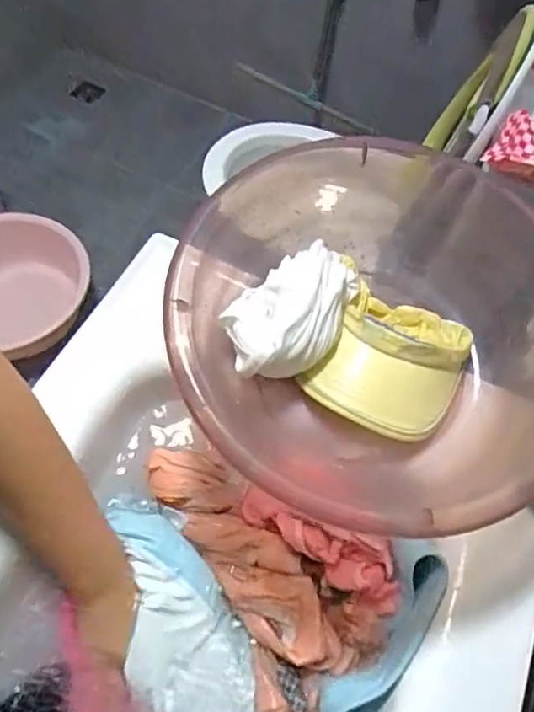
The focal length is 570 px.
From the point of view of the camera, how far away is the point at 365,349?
50.5 centimetres

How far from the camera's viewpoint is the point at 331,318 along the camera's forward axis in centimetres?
50.0

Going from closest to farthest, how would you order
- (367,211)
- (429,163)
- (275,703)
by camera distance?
(275,703)
(429,163)
(367,211)

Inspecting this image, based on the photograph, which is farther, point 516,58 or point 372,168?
point 516,58

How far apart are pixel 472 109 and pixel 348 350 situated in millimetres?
470

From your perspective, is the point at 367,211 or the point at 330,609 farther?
the point at 367,211

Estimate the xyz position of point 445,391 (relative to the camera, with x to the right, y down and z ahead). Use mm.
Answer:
(160, 31, 507)

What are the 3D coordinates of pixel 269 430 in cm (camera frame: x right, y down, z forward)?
(0.3, 6.6, 51.8)

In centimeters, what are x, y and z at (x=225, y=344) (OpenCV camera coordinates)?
(-3.7, -1.1, 51.2)

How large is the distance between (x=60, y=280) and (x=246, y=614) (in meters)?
1.139

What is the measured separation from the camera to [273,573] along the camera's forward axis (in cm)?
50.0

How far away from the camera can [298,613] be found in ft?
1.582

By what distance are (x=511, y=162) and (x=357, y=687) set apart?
2.025 ft

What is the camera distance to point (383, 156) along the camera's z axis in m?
0.525

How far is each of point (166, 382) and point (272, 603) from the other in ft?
0.712

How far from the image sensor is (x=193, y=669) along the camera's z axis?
0.476 m

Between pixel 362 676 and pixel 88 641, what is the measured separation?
221 mm

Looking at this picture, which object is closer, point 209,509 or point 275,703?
point 275,703

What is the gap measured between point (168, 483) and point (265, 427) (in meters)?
0.104

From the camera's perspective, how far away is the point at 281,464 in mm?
509

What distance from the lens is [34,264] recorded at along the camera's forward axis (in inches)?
55.57

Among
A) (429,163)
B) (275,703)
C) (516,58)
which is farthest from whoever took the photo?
(516,58)

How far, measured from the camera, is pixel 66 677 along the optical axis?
1.567 ft
